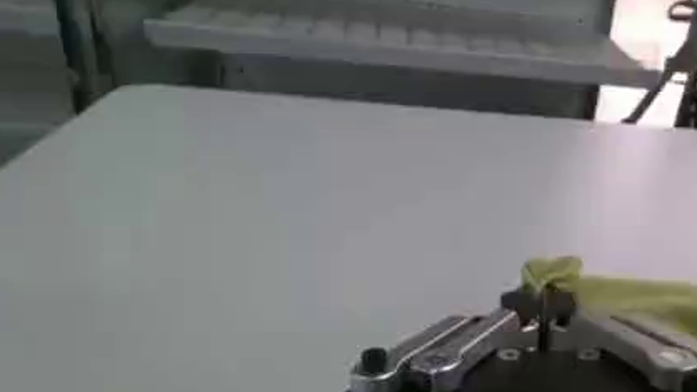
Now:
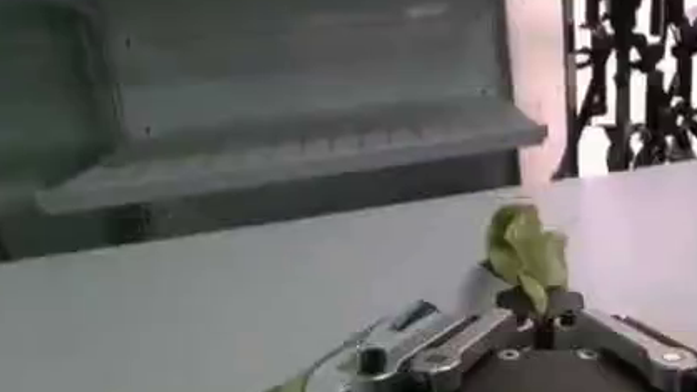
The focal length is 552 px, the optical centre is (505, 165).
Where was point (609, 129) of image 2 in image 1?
[693, 88]
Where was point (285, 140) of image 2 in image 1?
[388, 24]
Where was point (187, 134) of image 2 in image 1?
out of view
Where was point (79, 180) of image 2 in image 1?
[182, 17]
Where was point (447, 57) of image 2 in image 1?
out of view
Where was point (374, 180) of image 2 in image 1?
[451, 86]
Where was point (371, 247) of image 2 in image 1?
[585, 159]
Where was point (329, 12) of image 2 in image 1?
out of view
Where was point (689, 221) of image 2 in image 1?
out of view
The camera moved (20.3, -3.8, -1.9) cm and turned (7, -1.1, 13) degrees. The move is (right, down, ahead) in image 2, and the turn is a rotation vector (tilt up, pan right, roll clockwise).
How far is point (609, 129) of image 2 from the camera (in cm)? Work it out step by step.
Same point in image 1: (693, 88)
Lens distortion: small
Corrected for the turn = (693, 88) rotated by (-7, 1.1, -13) degrees = (688, 114)
Shift in x = 688 - 609 = 79 px
Pixels from centre = 688 - 505 = 183 px
Depth = (focal length · move right - pixels from centre · move ahead) / shift = (552 · 20.3 - 183 · (-1.9)) / 79 = (11205.6 - (-347.7)) / 79 = 11553.3 / 79 = 146.2 cm
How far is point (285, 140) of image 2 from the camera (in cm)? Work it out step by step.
Same point in image 1: (388, 24)
Lens distortion: small
Corrected for the turn = (388, 24) rotated by (-7, 1.1, -13) degrees = (381, 122)
Shift in x = 381 - 285 = 96 px
Pixels from centre = 381 - 505 = -124 px
Depth = (focal length · move right - pixels from centre · move ahead) / shift = (552 · 20.3 - (-124) · (-1.9)) / 96 = (11205.6 - 235.6) / 96 = 10970 / 96 = 114.3 cm
